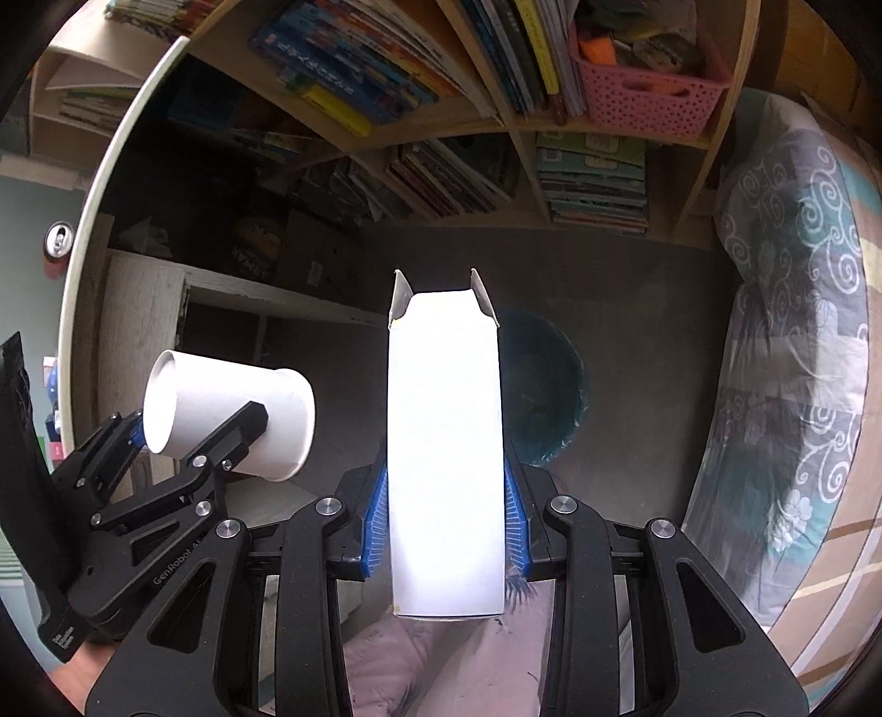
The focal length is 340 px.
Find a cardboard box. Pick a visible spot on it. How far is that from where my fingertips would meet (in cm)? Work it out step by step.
Where the fingertips would meet: at (448, 453), depth: about 12.9 cm
Cardboard box: at (445, 399), depth: about 10.3 cm
Forward = object depth - fingertip depth = 10.3 - 12.9 = -2.6 cm
Right of the fingertips: about -0.1 cm
Down from the fingertips: about -2.4 cm
Distance = sqrt(forward^2 + right^2 + down^2) = sqrt((-2.6)^2 + (-0.1)^2 + (-2.4)^2) = 3.5 cm
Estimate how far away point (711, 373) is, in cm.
56.8
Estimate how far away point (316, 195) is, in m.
0.73
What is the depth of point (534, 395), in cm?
63.0
